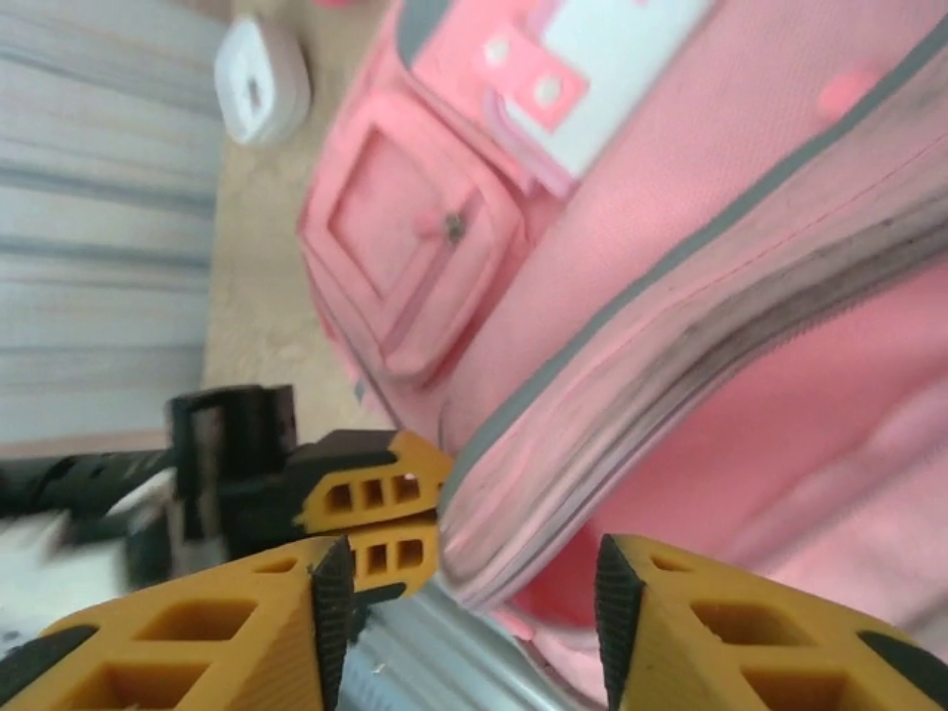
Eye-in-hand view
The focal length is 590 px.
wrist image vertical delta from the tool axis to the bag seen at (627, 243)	Up: 1.6 centimeters.
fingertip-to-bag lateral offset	Right: 5.1 centimeters.
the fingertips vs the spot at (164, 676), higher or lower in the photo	Higher.
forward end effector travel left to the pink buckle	20.4 centimeters.
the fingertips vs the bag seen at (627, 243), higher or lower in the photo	Lower.
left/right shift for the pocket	Left: 3.4 centimeters.
